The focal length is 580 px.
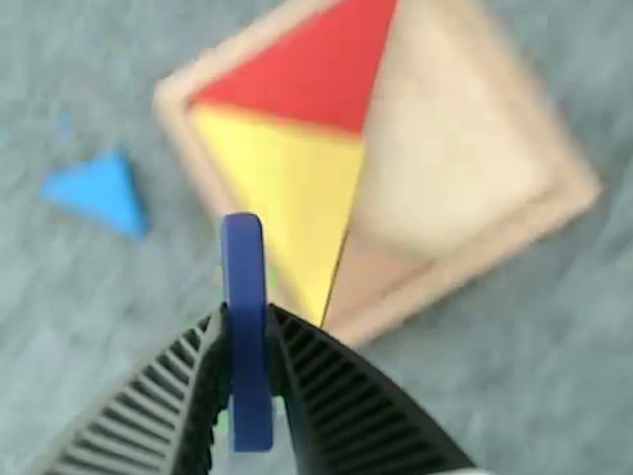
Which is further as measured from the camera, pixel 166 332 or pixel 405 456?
pixel 166 332

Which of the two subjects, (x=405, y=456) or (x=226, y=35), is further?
(x=226, y=35)

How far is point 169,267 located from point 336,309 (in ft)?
0.216

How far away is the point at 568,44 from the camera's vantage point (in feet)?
0.677

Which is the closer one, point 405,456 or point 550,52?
point 405,456

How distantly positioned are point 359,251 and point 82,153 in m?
0.115

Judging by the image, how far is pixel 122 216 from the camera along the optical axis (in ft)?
0.734

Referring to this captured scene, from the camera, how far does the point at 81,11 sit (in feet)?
0.757

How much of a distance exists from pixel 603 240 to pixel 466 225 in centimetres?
4.7

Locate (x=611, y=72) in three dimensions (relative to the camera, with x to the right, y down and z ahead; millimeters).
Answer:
(100, -56, 205)

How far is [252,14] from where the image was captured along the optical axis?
0.221 meters

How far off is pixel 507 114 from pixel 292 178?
7.9 cm

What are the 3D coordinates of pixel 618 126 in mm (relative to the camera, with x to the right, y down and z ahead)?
(103, -38, 205)

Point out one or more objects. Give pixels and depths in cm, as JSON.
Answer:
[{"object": "yellow triangle", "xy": [286, 179], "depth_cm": 21.6}]

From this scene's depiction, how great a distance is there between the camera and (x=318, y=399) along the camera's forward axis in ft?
0.321

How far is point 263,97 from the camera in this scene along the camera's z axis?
218 mm

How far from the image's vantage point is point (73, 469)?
8.1 cm

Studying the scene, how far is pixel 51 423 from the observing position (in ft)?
0.728
